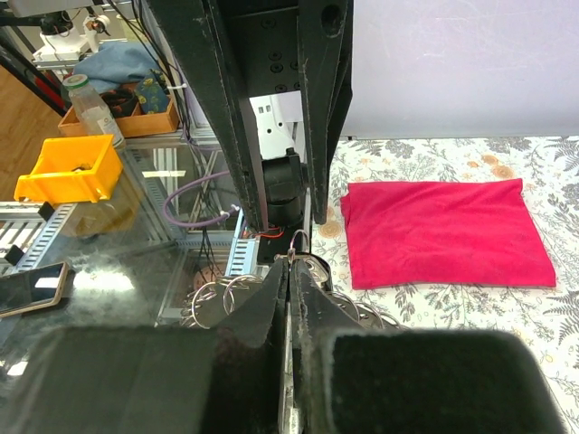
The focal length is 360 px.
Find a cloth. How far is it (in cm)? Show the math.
Position in the image: (443, 231)
Edge pixels: (347, 235), (538, 233)
Apparent span = sqrt((538 - 347)**2 + (235 - 233)**2) = 191 px
Physical span ~ 29.6 cm
Depth = focal length * physical span / apparent span = 360 * 29.6 / 191 = 55.8 cm
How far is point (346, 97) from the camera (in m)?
0.18
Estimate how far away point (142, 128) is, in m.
0.81
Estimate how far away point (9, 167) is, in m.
1.78
